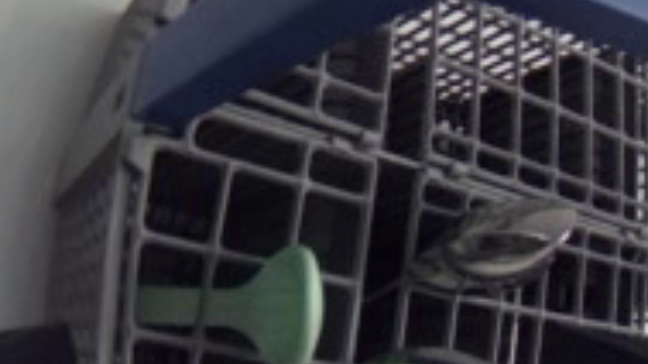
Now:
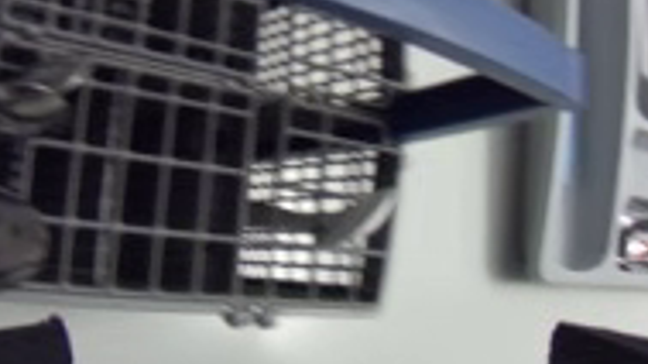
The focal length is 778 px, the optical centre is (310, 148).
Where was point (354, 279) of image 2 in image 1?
out of view
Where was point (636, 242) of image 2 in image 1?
out of view
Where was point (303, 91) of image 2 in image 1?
out of view
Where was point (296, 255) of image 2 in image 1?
out of view
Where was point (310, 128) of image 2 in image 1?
out of view
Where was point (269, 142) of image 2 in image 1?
out of view
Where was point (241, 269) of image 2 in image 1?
out of view
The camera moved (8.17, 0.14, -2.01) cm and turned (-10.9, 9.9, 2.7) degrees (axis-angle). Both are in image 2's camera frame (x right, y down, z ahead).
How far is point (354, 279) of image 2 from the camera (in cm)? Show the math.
Same point in image 1: out of view, so can't triangulate
Depth by eye ≈ 28.3 cm
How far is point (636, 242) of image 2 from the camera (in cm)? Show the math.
Same point in image 1: out of view, so can't triangulate
Depth by eye ≈ 59.8 cm
